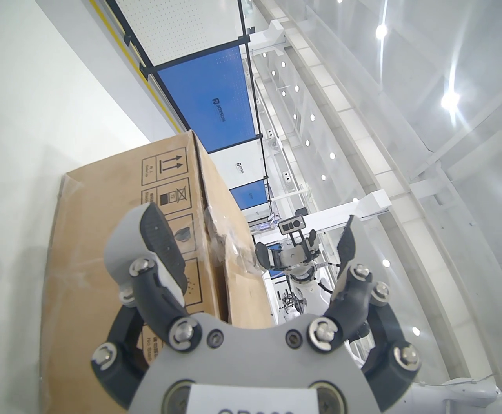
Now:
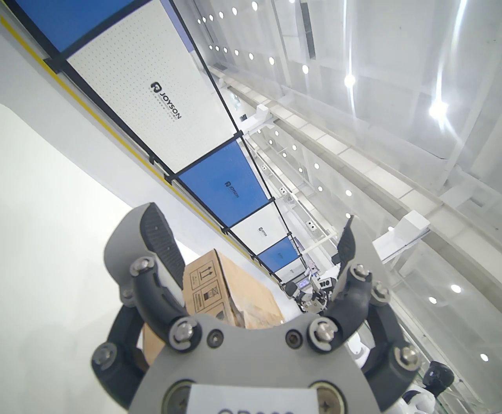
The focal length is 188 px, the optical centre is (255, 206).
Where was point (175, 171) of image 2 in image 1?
[154, 64]
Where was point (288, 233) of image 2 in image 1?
[265, 176]
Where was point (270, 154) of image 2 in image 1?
[269, 87]
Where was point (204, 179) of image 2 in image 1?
[188, 86]
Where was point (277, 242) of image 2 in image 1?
[251, 183]
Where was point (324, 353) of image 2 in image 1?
on the gripper
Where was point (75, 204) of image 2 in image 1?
out of view
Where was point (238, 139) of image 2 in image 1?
[242, 50]
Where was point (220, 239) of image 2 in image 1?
hidden
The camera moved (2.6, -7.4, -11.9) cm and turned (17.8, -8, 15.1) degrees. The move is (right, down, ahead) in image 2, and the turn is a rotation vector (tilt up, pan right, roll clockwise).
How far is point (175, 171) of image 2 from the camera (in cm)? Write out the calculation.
In image 1: (154, 64)
Lens distortion: too large to triangulate
Depth by eye ≈ 245.9 cm
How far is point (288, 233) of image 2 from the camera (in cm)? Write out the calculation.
In image 1: (265, 176)
Lens distortion: small
Without the rotation = (265, 176) rotated by (-17.8, 8, -15.1) degrees = (291, 229)
Parallax in y = 229 - 233 = -4 px, too small to triangulate
Depth by eye ≈ 431.7 cm
